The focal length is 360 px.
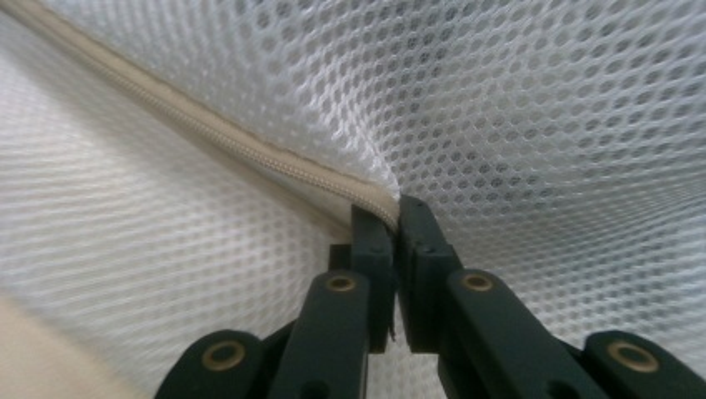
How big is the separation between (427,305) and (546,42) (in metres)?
0.072

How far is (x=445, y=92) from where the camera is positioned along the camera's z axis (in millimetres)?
101

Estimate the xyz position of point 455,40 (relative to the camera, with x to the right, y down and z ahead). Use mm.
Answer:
(27, -42, 96)

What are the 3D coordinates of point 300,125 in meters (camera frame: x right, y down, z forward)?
(-0.013, -0.018, 0.091)

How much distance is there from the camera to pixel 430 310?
7.7 cm

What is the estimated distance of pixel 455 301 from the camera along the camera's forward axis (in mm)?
65

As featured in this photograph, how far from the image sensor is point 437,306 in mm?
76

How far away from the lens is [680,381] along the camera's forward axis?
0.050 m

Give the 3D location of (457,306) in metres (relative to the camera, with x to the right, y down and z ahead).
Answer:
(0.019, 0.019, 0.065)

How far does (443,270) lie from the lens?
76mm

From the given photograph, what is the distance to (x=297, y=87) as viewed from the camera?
0.088 metres

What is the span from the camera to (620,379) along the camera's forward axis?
0.163ft

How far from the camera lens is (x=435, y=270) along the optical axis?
0.248ft
